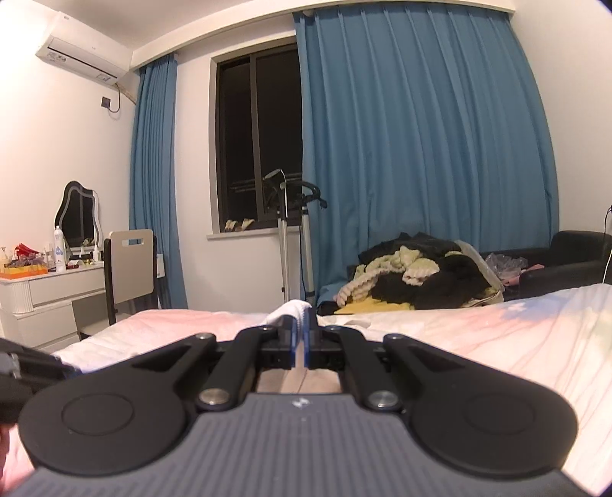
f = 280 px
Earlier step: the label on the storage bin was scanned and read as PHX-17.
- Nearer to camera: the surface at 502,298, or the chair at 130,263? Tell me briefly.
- the surface at 502,298
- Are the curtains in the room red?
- No, the curtains are blue.
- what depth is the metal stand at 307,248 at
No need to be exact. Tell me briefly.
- Looks like 1.4 m.
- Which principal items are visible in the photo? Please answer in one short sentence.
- The photo shows a bed, blue curtains, a window, a pile of clothes, a dressing table with a mirror, a chair, a wall-mounted air conditioner and a black gripper.
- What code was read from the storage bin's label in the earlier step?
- PHX-17
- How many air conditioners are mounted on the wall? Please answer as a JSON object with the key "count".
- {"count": 1}
